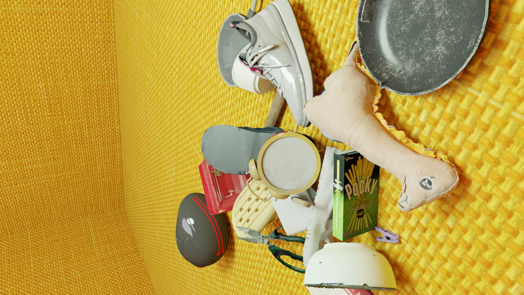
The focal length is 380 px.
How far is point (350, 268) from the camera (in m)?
0.61
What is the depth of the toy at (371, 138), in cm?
56.4
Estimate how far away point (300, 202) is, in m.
0.70
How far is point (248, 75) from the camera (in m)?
0.79
